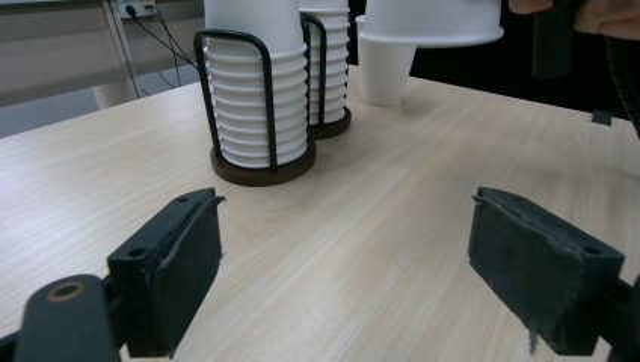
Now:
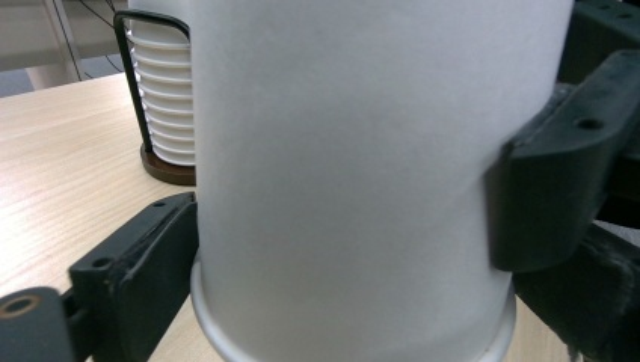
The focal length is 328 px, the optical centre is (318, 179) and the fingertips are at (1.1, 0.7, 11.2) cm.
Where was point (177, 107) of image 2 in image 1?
[246, 114]
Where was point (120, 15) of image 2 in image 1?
[199, 35]
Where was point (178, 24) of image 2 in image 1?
[252, 39]
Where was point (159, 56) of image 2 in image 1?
[232, 69]
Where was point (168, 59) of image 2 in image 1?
[240, 71]
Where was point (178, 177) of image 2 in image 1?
[247, 178]
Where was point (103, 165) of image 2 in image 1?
[175, 170]
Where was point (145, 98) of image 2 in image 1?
[217, 107]
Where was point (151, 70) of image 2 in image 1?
[224, 81]
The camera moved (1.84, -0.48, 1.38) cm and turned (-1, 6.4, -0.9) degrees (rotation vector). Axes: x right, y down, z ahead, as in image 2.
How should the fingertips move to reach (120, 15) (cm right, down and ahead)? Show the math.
In image 1: (199, 35)
Lens distortion: small
Corrected for the turn = (199, 35) rotated by (1, -6.4, 0.9) degrees = (157, 19)
Disparity in x = 157 − 120 = 37 px
Pixels from centre = 157 − 318 = -161 px
Depth = (focal length × move right − pixels from centre × move ahead) ÷ disparity = (328 × 1.84 − (-161) × 1.38) ÷ 37 = (603.52 − (-222.18)) ÷ 37 = 825.7 ÷ 37 = 22.3 cm
Right of the camera ≈ -13.7 cm
Down from the camera ≈ -11.3 cm
Offset = (right, down, depth) − fingertips = (-13.7, -11.3, 22.3) − (1.1, 0.7, 11.2) = (-14.8, -12.0, 11.1) cm
Would the fingertips close on that exact spot? no
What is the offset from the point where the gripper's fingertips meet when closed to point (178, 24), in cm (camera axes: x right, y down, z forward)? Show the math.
In image 1: (252, 39)
Lens distortion: small
Corrected for the turn = (252, 39) rotated by (1, -6.4, 0.9) degrees = (215, 27)
Disparity in x = 215 − 178 = 37 px
Pixels from centre = 215 − 318 = -103 px
Depth = (focal length × move right − pixels from centre × move ahead) ÷ disparity = (328 × 1.84 − (-103) × 1.38) ÷ 37 = (603.52 − (-142.14)) ÷ 37 = 745.66 ÷ 37 = 20.2 cm
Right of the camera = (x − centre x) × depth ÷ focal length = (178 − 318) × 20.2 ÷ 328 = -8.6 cm
Down from the camera = (y − centre y) × depth ÷ focal length = (24 − 179) × 20.2 ÷ 328 = -9.5 cm
Offset = (right, down, depth) − fingertips = (-8.6, -9.5, 20.2) − (1.1, 0.7, 11.2) = (-9.7, -10.2, 9.0) cm
Would the fingertips close on that exact spot? no
